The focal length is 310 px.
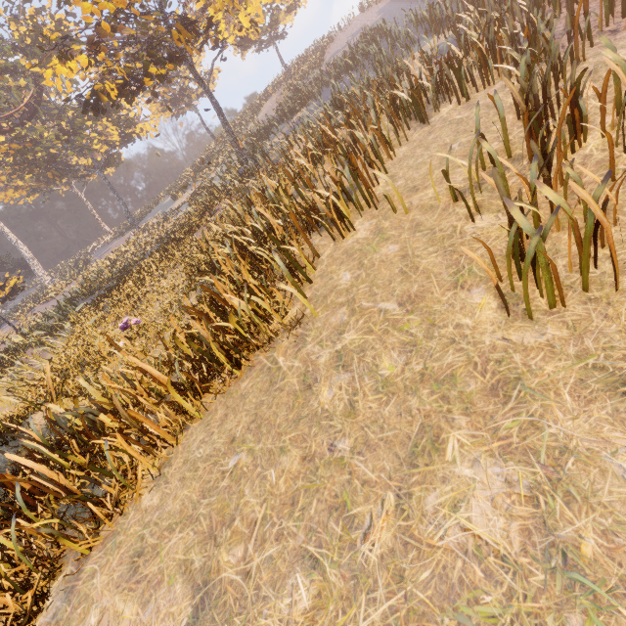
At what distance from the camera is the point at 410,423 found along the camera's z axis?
117 inches

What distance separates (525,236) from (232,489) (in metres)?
4.51

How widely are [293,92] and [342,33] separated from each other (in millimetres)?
16189

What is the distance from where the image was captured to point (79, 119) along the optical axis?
2941 centimetres

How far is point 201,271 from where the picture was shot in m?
11.3

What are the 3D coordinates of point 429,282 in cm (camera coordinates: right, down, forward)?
(156, -41, 416)

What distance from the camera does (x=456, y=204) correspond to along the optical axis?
16.6ft

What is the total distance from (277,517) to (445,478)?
165 centimetres

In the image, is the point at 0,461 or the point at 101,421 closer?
the point at 101,421

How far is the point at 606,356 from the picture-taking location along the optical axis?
245 cm

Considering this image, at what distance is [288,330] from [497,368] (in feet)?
9.73

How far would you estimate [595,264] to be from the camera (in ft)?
9.68

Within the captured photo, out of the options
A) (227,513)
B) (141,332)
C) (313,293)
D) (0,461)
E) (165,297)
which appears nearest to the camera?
(227,513)

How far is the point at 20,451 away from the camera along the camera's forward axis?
722cm

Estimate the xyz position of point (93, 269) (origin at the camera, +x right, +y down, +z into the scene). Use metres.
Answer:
(-19.95, -3.95, 28.44)

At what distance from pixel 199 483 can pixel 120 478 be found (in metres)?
1.19

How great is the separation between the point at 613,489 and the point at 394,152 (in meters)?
7.92

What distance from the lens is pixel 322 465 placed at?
3172 mm

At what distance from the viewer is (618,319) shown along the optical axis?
259 centimetres

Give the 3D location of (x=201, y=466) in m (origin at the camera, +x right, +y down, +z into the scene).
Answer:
(-1.48, 2.04, 4.17)

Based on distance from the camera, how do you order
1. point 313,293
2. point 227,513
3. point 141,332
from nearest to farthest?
point 227,513 → point 313,293 → point 141,332

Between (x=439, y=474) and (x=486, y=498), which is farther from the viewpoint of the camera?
(x=439, y=474)

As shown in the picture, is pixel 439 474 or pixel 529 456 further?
pixel 439 474
